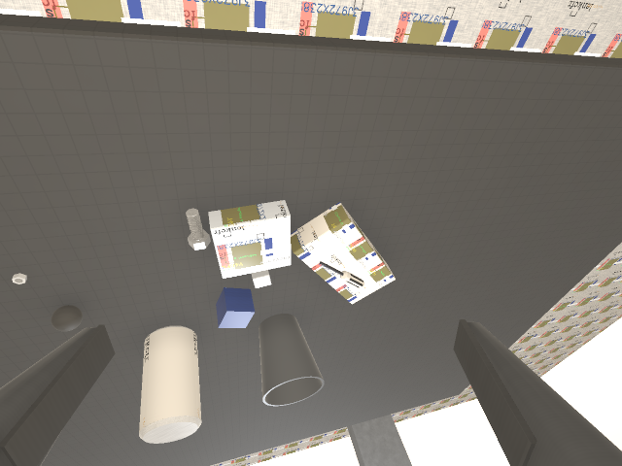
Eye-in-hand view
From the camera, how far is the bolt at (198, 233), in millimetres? about 335 mm
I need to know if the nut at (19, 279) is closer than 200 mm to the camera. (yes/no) no
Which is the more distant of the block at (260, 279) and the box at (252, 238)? the block
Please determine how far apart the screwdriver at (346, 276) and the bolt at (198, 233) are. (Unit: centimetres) about 18 cm
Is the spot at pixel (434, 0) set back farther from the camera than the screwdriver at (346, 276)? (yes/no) yes
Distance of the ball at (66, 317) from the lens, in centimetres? about 36 cm
